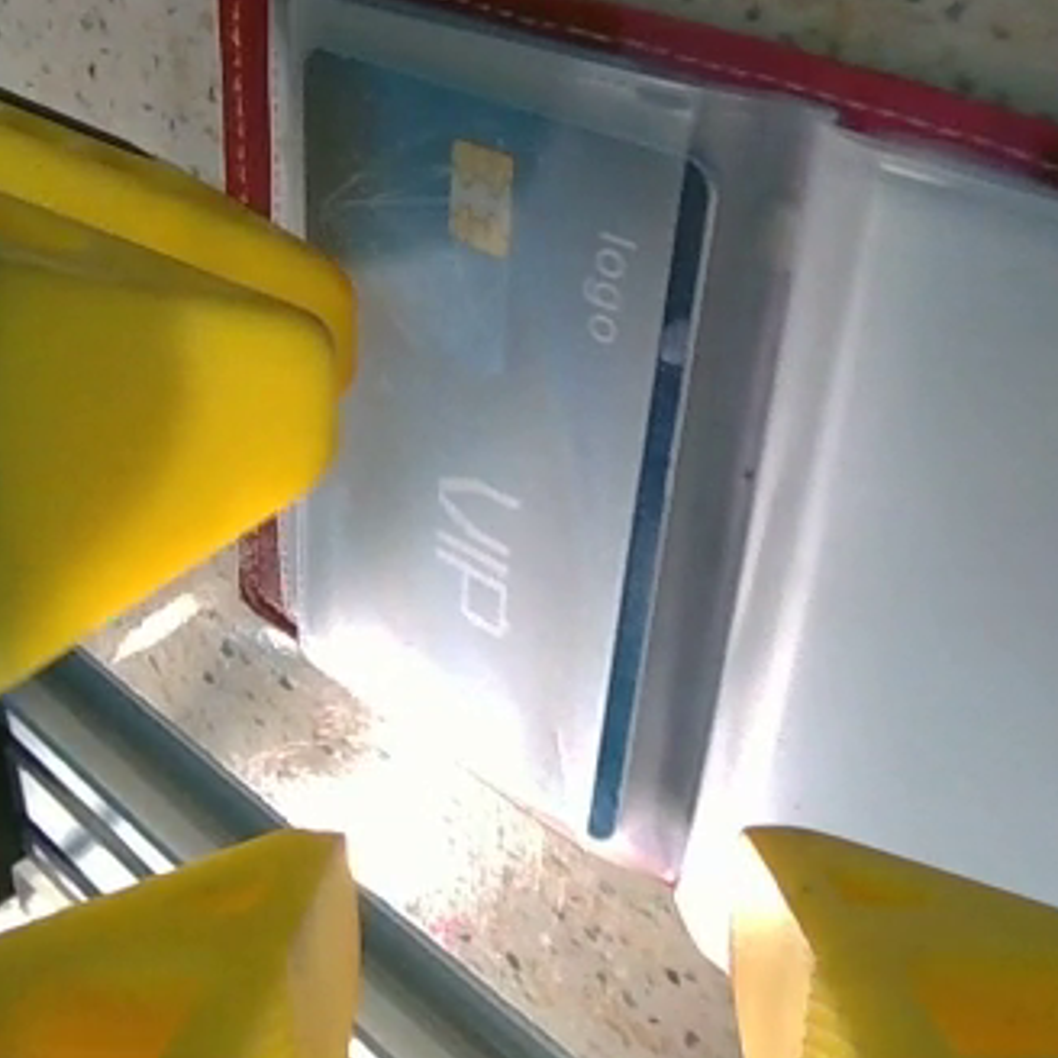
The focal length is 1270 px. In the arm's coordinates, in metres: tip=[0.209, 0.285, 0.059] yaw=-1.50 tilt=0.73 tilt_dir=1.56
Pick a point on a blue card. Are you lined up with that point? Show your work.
Blue card: at (514, 443)
Where the gripper would land, going straight down: (824, 656)
Gap right in the image ≈ -0.039 m
Gap up in the image ≈ 0.011 m
Image right, in the arm's axes = (cos(yaw), sin(yaw)) = (cos(-1.50), sin(-1.50)) = (0.071, -0.997)
Image up, in the arm's axes = (-sin(yaw), cos(yaw)) = (0.997, 0.071)
Move = gap right · image right + gap up · image up = -0.039 · (0.071, -0.997) + 0.011 · (0.997, 0.071) = (0.008, 0.040) m
Target = tip + move = (0.209, 0.285) + (0.008, 0.040) = (0.217, 0.325) m
Length of the move = √(0.008² + 0.040²) = 0.041 m
Lined up (within 0.02 m)? 0.041 ≥ 0.02, so no
